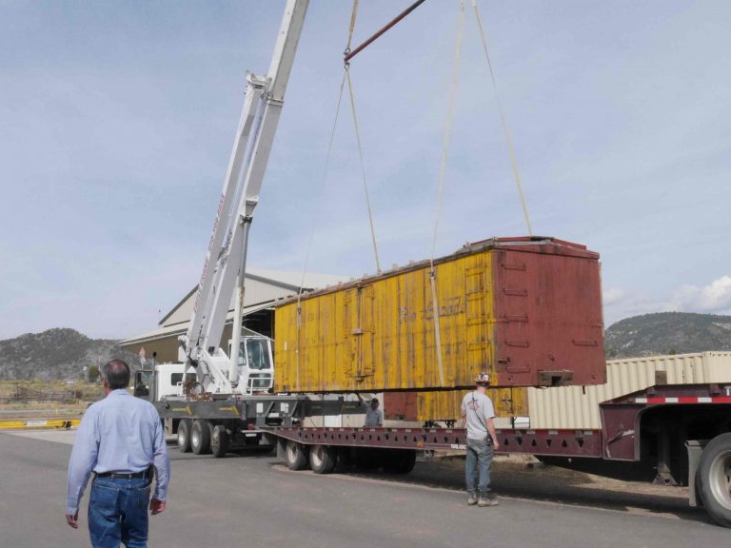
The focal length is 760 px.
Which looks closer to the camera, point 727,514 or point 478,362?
point 727,514

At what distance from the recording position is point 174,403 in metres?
20.3

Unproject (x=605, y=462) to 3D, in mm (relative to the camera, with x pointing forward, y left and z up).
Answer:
(9775, -3129, -2460)

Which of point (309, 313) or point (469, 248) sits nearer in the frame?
point (469, 248)

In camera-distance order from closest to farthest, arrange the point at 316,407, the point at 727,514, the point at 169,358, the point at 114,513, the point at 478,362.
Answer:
the point at 114,513
the point at 727,514
the point at 478,362
the point at 316,407
the point at 169,358

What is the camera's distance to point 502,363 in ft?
35.9

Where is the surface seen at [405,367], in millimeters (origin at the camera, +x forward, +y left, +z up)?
(13049, -700, -1619)

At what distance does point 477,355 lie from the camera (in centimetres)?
1127

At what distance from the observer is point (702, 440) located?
8.75 meters

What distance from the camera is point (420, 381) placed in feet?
41.5

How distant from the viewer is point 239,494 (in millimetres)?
12023

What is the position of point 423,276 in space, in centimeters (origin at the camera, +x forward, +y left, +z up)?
(1277, -97, -4)

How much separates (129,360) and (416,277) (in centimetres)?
5155

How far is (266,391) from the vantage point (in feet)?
64.0

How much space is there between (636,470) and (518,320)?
2703 millimetres

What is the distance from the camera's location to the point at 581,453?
31.4ft

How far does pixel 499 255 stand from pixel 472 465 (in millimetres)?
3081

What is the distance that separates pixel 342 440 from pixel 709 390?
23.2ft

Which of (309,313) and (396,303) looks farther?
(309,313)

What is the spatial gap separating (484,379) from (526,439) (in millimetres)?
996

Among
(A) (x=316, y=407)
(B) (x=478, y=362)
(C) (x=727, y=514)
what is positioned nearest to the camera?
(C) (x=727, y=514)

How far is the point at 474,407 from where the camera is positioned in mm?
10216

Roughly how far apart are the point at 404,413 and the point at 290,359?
3457 millimetres
